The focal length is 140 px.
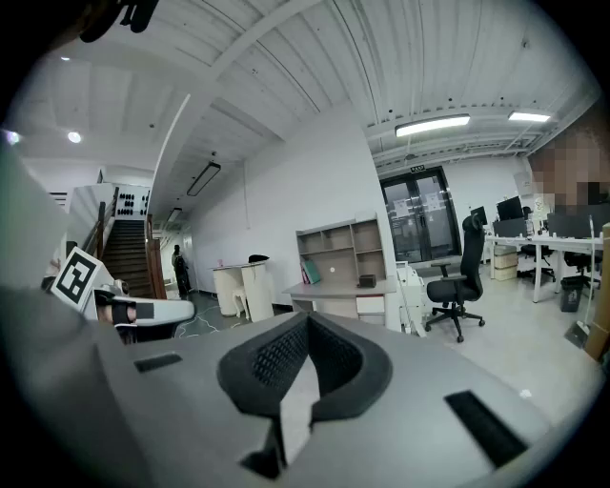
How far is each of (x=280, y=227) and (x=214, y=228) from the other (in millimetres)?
1957

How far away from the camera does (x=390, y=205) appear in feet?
11.665

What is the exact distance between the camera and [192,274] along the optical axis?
3739 millimetres

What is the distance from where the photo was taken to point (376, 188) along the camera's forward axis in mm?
1304

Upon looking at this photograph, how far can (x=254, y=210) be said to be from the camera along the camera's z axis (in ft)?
7.138

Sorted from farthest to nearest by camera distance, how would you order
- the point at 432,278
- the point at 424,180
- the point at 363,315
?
1. the point at 424,180
2. the point at 432,278
3. the point at 363,315

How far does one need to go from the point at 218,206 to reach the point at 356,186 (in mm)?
2819

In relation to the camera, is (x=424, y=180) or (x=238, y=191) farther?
(x=424, y=180)

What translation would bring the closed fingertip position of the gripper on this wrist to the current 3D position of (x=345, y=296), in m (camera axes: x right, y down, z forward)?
(0.288, 0.368, 0.950)

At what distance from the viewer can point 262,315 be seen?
5.159 ft

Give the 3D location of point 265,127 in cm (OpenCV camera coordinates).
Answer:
(-65.1, -172.2, 177.7)

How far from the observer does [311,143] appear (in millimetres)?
1659

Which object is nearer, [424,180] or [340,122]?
[340,122]

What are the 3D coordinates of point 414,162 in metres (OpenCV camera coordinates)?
(2.431, -1.850, 2.660)

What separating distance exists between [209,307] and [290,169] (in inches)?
110.37

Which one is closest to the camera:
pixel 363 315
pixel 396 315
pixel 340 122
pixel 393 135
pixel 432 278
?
pixel 363 315

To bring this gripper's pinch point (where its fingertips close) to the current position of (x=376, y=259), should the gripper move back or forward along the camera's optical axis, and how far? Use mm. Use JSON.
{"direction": "forward", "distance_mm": 1209}

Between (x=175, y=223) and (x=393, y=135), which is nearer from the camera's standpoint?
(x=393, y=135)

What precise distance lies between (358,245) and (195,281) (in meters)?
4.595

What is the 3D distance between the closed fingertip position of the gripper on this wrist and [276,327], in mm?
28

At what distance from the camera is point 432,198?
2.985 m

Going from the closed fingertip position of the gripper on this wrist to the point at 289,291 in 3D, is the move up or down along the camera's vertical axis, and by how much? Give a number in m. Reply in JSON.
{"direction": "down", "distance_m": 0.423}

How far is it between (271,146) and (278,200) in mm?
978

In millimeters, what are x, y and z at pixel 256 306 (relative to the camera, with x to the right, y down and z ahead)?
(-616, 759, 1573)

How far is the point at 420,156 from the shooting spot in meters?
2.635

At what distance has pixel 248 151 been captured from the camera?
7.166 ft

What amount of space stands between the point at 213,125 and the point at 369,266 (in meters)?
2.640
